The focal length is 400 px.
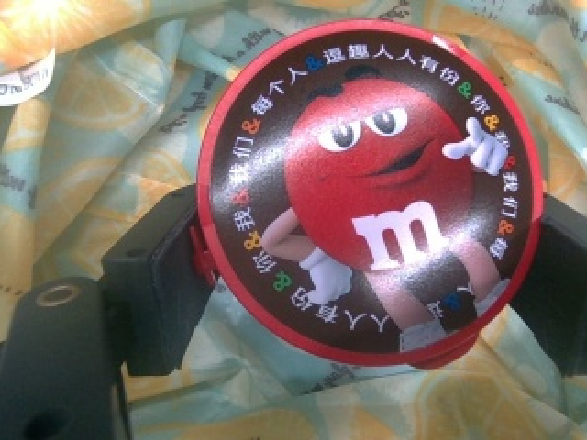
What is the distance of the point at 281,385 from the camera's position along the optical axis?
132 millimetres

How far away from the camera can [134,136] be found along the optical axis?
0.127 meters

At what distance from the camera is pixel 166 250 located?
71mm

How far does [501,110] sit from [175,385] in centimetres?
11.8

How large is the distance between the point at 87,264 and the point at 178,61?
0.075 metres

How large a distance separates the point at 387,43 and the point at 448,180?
0.027 meters

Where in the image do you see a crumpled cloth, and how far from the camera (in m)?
[55,118], 0.114 m

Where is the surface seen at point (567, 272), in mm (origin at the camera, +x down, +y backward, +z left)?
(9, -66, -48)

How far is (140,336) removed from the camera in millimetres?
71

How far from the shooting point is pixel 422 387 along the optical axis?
0.436ft

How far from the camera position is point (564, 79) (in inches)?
5.08

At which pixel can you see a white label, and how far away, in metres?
(15,81), 0.101 metres

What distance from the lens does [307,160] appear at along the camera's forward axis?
0.065 meters

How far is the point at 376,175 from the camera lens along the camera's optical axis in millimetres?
65

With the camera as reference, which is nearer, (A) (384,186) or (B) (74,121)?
(A) (384,186)

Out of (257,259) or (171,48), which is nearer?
(257,259)

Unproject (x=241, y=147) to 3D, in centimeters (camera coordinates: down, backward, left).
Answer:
(-1.2, -6.6, 0.8)

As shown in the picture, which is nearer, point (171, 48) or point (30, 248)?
point (30, 248)

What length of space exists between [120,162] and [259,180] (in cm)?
8.3

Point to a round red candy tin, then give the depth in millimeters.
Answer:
(369,187), 64 millimeters
